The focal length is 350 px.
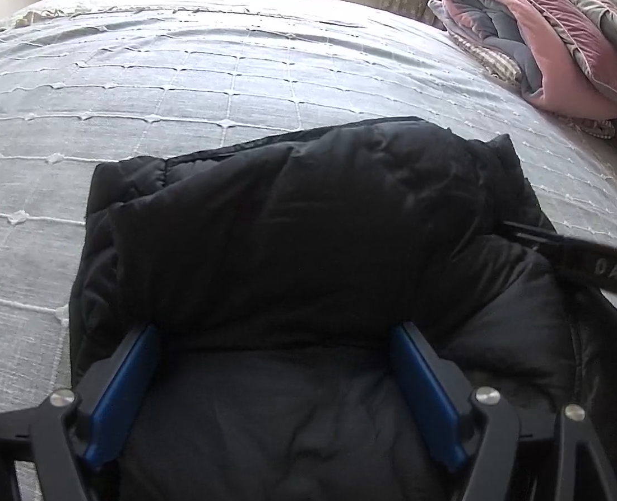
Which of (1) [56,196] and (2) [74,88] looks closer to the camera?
(1) [56,196]

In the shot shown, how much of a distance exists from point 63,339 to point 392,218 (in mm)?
183

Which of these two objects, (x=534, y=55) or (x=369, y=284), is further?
(x=534, y=55)

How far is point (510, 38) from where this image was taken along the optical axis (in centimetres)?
83.4

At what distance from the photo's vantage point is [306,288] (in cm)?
13.1

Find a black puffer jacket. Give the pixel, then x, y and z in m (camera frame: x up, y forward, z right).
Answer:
(297, 233), at (0.006, 0.127, -0.004)

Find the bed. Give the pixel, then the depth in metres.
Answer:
[61, 109], 0.295 metres

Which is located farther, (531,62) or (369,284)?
(531,62)

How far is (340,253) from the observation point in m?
0.133

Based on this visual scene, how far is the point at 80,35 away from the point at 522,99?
1.141 m

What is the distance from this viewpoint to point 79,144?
262 mm

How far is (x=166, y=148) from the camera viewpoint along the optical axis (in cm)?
28.0

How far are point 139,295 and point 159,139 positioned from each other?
8.78 inches

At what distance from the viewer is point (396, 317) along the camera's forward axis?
139 mm

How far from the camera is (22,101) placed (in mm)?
294

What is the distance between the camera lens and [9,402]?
12.2cm

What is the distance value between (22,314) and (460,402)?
0.228m

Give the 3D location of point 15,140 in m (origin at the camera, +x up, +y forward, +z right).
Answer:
(0.112, 0.246, -0.295)

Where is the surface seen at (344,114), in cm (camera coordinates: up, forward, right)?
(17.0, 41.1, 4.7)
